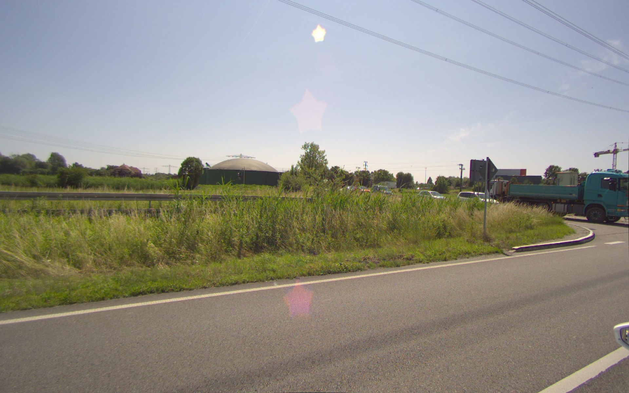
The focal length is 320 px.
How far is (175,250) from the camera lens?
7.34 m

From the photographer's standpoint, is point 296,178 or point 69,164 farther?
point 69,164

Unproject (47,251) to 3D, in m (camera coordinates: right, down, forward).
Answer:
(-5.29, 0.99, 6.34)

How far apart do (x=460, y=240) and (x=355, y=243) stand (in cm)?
322

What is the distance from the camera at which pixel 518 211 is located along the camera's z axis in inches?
632

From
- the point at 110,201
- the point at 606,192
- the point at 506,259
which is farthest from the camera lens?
the point at 606,192

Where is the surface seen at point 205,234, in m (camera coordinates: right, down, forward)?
(-2.85, 0.87, 8.27)

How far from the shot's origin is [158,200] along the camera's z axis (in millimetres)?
14620

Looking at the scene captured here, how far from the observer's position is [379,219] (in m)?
11.1

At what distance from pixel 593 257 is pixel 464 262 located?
3995mm

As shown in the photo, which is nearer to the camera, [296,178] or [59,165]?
[296,178]

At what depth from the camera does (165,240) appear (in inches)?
302

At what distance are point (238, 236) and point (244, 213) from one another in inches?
55.5

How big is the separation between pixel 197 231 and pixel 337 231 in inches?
151

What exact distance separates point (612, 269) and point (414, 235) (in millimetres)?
4900

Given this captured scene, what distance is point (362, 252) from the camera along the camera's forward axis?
27.7 ft

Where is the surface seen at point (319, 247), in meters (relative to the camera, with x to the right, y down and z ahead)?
(0.07, 1.29, 8.98)

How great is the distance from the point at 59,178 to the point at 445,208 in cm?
7573

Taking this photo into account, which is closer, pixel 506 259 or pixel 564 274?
pixel 564 274

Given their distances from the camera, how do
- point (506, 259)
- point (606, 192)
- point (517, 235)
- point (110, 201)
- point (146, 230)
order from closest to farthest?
point (506, 259), point (146, 230), point (517, 235), point (110, 201), point (606, 192)

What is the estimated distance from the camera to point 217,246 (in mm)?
7680

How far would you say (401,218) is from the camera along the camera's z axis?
11.8m

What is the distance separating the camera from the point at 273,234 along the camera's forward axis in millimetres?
8822
